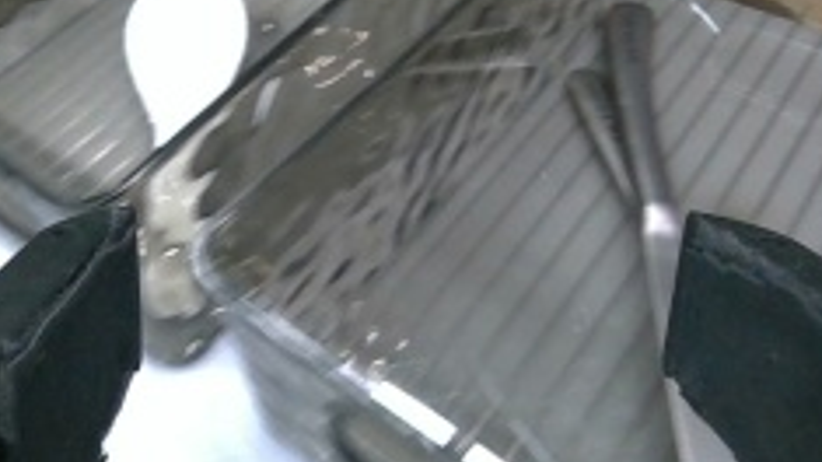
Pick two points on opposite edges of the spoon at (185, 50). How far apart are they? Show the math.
True size ≈ 4.4 cm
Endpoints: (129, 71), (245, 30)
Size in the image = sqrt((245 - 129)^2 + (71 - 30)^2) = 123 px
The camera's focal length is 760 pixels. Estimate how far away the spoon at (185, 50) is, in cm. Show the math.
Distance from the camera = focal length * true size / size in the image = 760 * 4.4 / 123 = 27.2 cm
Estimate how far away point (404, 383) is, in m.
0.20
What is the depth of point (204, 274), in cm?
14.7
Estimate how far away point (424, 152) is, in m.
0.21
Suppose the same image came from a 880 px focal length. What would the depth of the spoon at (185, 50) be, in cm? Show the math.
Distance from the camera = focal length * true size / size in the image = 880 * 4.4 / 123 = 31.5 cm
